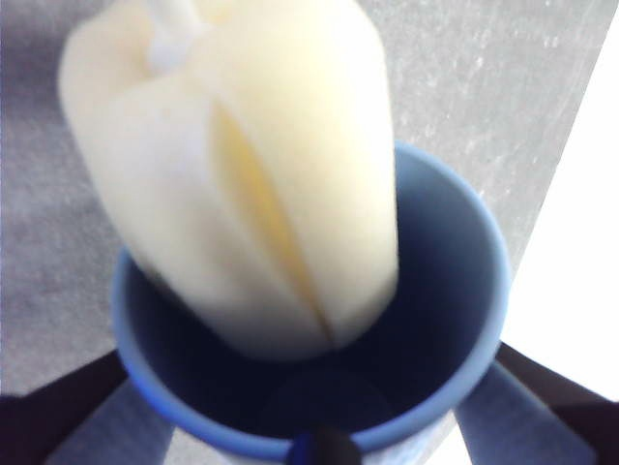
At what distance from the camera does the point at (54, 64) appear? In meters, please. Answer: 0.125
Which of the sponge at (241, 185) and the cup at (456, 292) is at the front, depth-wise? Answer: sponge
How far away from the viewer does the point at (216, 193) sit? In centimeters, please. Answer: 7.0
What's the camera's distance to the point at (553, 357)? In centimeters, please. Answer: 74.4
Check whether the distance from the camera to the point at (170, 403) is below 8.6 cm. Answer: yep
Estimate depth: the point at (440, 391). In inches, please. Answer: 2.6
